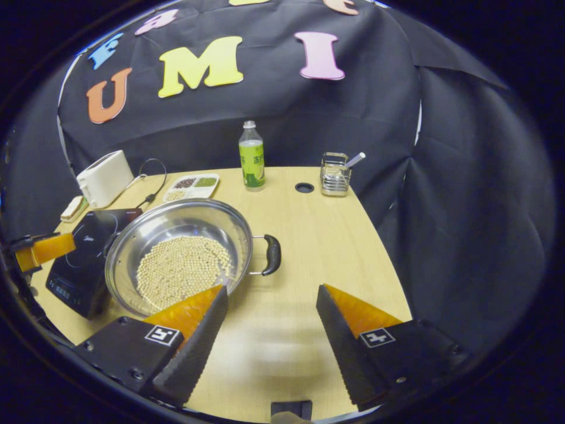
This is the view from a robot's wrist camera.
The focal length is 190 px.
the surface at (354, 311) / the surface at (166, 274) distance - 0.317 m
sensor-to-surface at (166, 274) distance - 0.278 m
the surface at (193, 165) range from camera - 0.745 m
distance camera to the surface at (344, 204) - 0.477 m
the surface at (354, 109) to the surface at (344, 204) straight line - 0.477 m
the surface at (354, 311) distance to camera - 0.096 m
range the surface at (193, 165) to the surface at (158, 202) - 0.328 m
